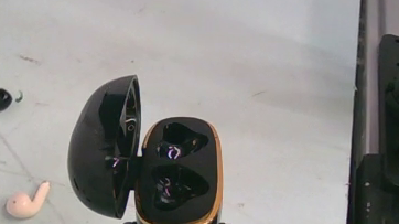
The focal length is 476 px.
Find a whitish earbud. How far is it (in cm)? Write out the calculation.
Location: (27, 202)
Endpoints: (5, 212), (46, 196)
Apparent size = √((46 − 5)² + (212 − 196)²) = 44 px
Real size ≈ 2.6 cm
Distance from the camera = focal length × real size ÷ apparent size = 476 × 2.6 ÷ 44 = 28.1 cm
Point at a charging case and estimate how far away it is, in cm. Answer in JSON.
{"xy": [175, 188], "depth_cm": 12.3}
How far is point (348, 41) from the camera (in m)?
0.463
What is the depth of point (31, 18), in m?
0.420
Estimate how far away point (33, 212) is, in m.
0.288
